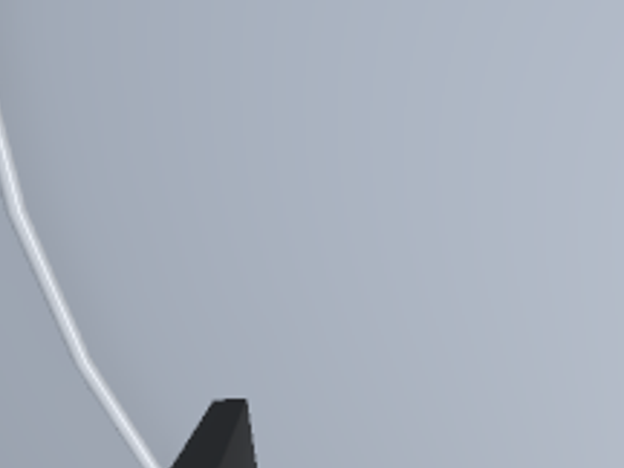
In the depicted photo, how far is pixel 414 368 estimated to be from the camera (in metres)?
0.184

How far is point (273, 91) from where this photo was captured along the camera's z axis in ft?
0.527

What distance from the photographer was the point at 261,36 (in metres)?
0.156

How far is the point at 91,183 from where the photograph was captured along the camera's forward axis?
176mm

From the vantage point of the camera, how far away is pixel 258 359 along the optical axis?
189 mm

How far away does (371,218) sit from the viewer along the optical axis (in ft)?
0.555
